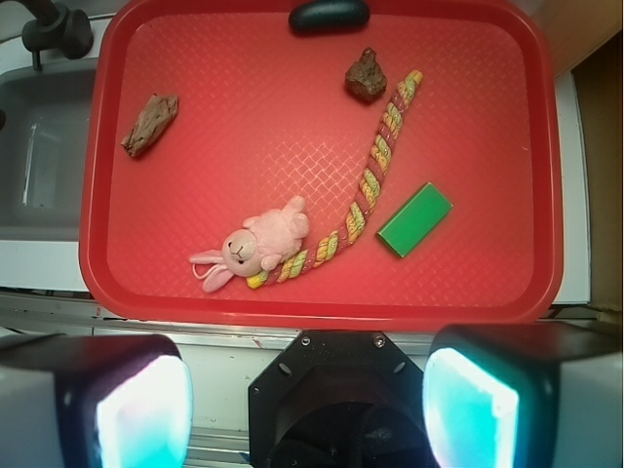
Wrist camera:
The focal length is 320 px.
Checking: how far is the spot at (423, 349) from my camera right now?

~28.6 centimetres

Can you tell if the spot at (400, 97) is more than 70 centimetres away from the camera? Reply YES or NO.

NO

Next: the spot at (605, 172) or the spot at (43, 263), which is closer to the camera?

The spot at (605, 172)

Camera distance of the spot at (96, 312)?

~34.1 centimetres

